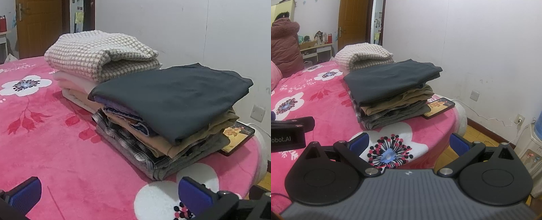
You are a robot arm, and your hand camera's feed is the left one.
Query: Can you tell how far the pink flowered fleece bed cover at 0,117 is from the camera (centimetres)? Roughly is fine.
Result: about 54 centimetres
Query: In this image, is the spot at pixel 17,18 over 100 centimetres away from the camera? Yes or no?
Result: yes
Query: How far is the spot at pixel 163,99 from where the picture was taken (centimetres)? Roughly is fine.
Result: about 35 centimetres
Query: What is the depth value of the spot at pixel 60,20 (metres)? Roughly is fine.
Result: about 2.62 metres
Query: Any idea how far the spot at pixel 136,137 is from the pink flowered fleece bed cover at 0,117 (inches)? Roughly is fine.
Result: about 17 inches
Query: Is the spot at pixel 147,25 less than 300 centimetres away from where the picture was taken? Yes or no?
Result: yes
